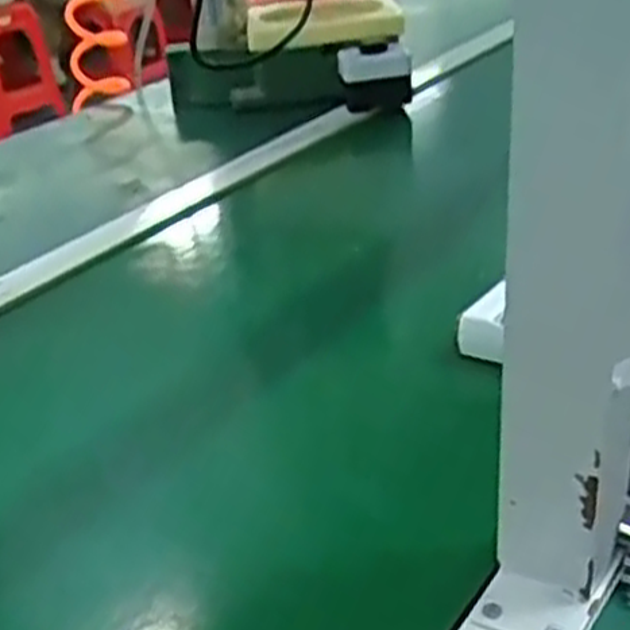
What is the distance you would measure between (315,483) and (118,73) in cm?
52.1

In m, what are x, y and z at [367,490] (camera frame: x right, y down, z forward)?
(0.062, 0.209, 1.153)

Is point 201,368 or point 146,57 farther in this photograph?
point 201,368

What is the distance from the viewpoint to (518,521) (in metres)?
0.38

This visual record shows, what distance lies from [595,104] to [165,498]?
99.9 centimetres

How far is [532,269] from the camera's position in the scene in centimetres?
33.4

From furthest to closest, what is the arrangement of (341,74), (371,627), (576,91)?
1. (341,74)
2. (371,627)
3. (576,91)

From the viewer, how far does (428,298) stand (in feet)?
3.37

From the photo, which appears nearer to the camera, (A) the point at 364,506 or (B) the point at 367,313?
(B) the point at 367,313

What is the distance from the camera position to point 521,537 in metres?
0.38

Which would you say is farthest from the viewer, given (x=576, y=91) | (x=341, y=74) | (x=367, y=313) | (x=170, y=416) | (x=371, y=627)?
(x=170, y=416)

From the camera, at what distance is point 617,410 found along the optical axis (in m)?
0.35

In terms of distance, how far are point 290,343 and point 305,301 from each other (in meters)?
0.06

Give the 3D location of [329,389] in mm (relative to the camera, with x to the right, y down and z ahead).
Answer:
(16, 85, 1108)

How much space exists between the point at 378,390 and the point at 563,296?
766 millimetres

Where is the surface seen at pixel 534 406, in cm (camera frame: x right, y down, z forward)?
(7.7, 3.3, 34.8)

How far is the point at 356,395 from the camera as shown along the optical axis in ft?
3.63

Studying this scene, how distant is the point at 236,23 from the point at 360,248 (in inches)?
9.78

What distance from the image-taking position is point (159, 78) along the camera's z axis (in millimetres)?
965

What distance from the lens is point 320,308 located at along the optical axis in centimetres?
106.2

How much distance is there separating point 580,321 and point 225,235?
28.81 inches

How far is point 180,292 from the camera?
1084mm

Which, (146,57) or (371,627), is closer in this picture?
(371,627)
